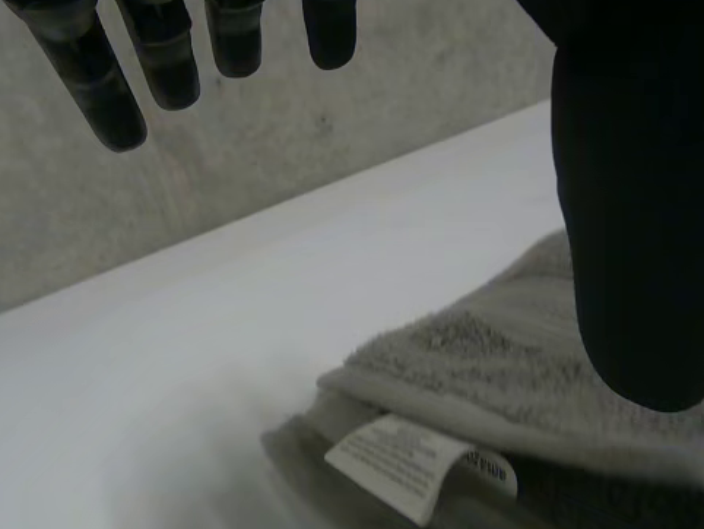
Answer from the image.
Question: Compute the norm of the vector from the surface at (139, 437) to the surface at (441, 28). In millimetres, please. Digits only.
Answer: 659

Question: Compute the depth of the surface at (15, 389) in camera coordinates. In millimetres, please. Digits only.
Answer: 428

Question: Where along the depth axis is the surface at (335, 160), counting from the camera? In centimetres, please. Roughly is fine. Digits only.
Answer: 74

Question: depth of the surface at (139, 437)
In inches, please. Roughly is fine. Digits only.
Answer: 14

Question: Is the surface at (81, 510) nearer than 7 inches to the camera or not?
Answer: nope

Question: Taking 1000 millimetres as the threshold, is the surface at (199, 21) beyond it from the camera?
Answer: nope

